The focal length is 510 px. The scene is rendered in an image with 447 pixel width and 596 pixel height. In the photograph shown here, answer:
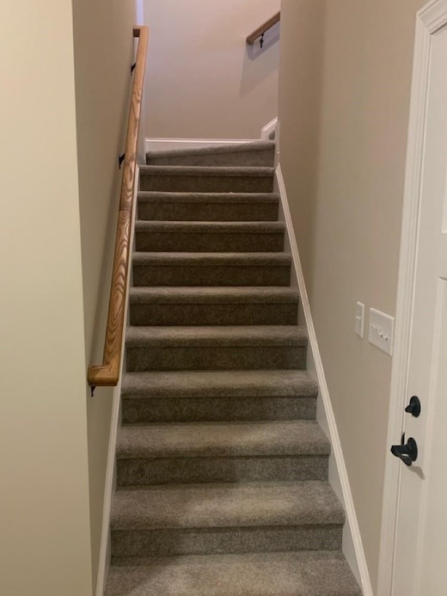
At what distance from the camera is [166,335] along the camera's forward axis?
2570 millimetres

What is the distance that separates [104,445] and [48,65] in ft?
4.28

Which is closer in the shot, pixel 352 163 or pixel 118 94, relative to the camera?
pixel 352 163

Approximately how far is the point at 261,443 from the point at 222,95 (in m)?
3.37

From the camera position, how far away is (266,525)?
1957 millimetres

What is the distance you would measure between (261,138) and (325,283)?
2.56 metres

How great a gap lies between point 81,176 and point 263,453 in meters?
1.37

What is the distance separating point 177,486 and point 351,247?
4.04ft

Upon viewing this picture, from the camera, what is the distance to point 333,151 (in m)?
2.22

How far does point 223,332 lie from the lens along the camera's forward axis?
8.68 feet

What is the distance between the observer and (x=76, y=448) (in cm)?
156

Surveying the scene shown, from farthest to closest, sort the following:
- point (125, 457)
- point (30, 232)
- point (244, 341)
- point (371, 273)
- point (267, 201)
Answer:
1. point (267, 201)
2. point (244, 341)
3. point (125, 457)
4. point (371, 273)
5. point (30, 232)

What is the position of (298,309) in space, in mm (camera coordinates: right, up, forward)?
(413, -63, 2808)

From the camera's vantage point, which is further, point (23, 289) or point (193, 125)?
point (193, 125)

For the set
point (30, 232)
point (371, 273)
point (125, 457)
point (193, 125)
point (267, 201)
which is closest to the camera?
point (30, 232)

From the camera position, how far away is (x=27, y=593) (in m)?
1.59

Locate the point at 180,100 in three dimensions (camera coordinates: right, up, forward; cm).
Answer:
(-37, 172, 452)

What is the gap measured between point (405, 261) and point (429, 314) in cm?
20

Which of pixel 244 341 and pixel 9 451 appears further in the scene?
pixel 244 341

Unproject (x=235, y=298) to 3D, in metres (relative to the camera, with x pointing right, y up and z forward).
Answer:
(0.07, -0.01, 2.78)

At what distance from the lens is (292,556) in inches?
77.6

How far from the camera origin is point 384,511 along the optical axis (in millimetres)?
1608

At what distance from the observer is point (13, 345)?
150cm
